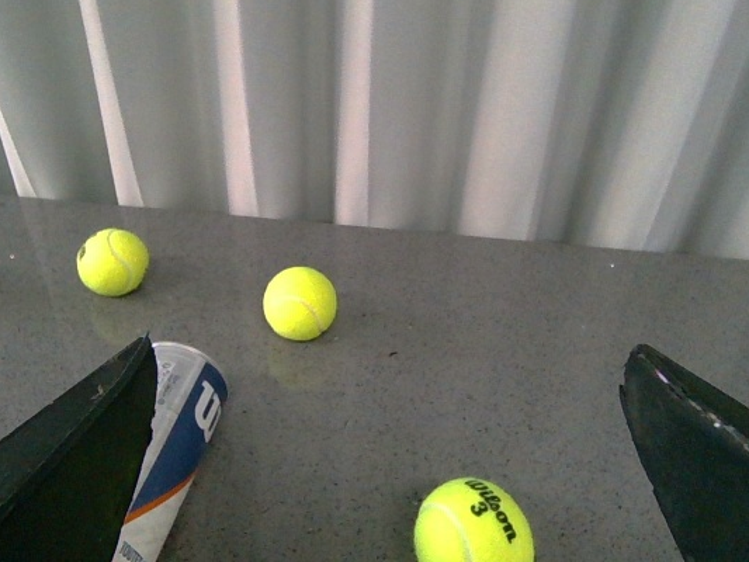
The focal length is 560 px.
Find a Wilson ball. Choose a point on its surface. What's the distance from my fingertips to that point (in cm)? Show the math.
Where the fingertips would meet: at (378, 357), depth ≈ 10.0 cm
Wilson ball: at (474, 524), depth ≈ 29.6 cm
Ahead = object depth - fingertip depth = 29.6 - 10.0 = 19.6 cm
Right of the fingertips ≈ 6.6 cm
Down from the fingertips ≈ 13.4 cm
Distance = √(ahead² + right² + down²) = √(19.6² + 6.6² + 13.4²) = 24.6 cm
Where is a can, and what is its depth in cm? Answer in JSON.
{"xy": [173, 448], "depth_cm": 33.8}
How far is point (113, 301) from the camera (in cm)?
56.6
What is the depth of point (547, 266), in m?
0.648
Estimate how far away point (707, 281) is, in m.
0.628
